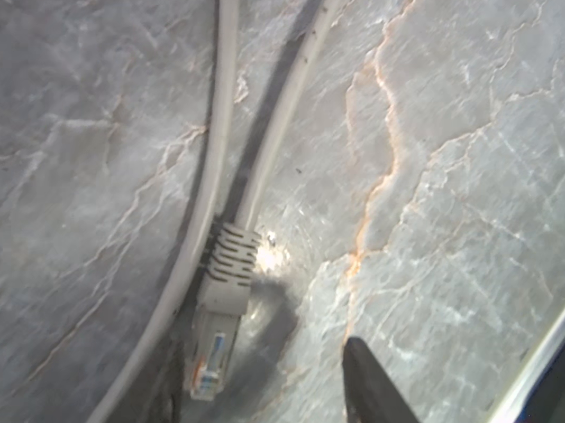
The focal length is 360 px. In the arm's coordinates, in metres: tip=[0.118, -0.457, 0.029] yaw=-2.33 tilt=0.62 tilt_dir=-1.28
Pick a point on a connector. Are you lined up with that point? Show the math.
Connector: pixel (225, 289)
Going straight down, the gripper lands at: (240, 351)
Error right in the picture ≈ -0.005 m
Error up in the picture ≈ 0.017 m
Picture right, in the arm's axes = (cos(yaw), sin(yaw)) = (cos(-2.33), sin(-2.33)) = (-0.688, -0.725)
Picture up, in the arm's axes = (-sin(yaw), cos(yaw)) = (0.725, -0.688)
Move = error right * picture right + error up * picture up = -0.005 * (-0.688, -0.725) + 0.017 * (0.725, -0.688) = (0.016, -0.008) m
New position = tip + move = (0.118, -0.457) + (0.016, -0.008) = (0.134, -0.465) m
Length of the move = sqrt(0.016^2 + (-0.008)^2) = 0.018 m
Lined up (within 0.02 m)? 0.018 < 0.02, so yes
